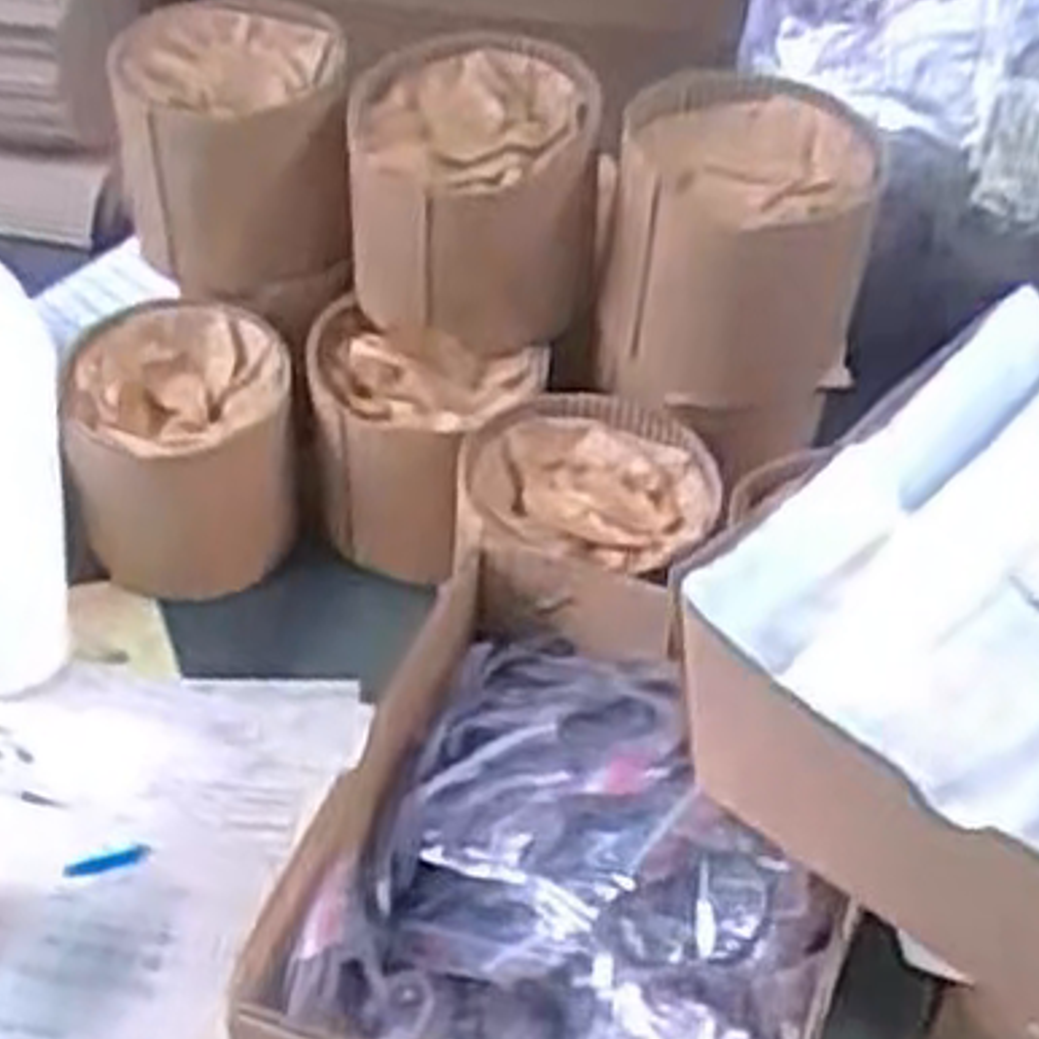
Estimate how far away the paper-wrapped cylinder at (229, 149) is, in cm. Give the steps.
Edge pixels: (293, 4), (293, 343)
True span ≈ 13.9 cm
Apparent span = 343 - 4 = 339 px
Focal length ≈ 1800 px
Distance from the camera = focal length · true span / apparent span = 1800 · 13.9 / 339 = 73.8 cm
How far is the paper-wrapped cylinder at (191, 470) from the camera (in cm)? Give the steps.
Edge pixels: (178, 300), (178, 602)
True span ≈ 12.2 cm
Apparent span = 602 - 300 = 302 px
Distance from the camera = focal length · true span / apparent span = 1800 · 12.2 / 302 = 72.7 cm
